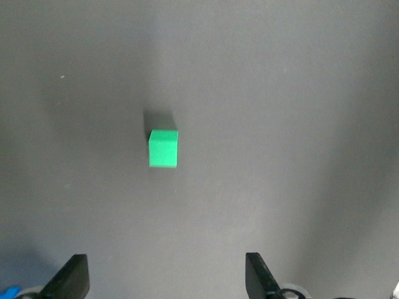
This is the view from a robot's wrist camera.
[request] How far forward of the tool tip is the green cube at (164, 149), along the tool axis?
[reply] 17.1 cm
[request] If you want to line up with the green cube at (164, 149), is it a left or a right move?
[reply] left
